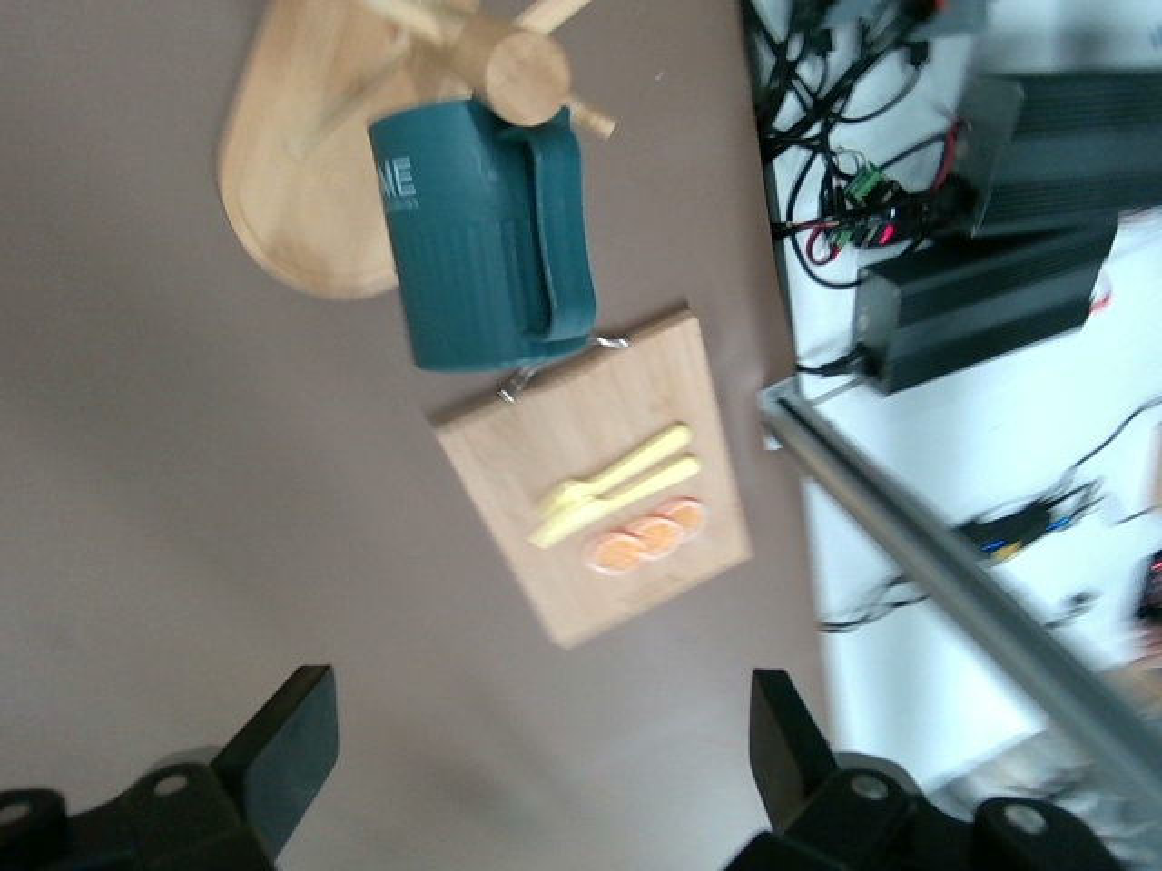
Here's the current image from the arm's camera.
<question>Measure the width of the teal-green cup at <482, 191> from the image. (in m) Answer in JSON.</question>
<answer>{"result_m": 0.070}</answer>
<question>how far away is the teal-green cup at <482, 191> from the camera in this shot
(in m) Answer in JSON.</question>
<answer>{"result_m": 0.235}</answer>
